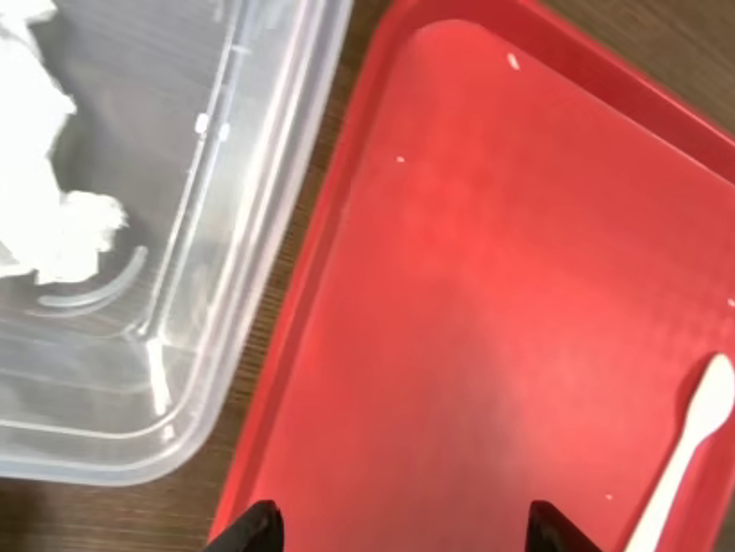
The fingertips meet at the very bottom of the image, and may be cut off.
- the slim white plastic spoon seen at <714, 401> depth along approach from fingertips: 22.3 centimetres
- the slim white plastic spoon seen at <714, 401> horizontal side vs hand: right
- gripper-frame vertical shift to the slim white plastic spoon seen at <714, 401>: down: 12.3 centimetres
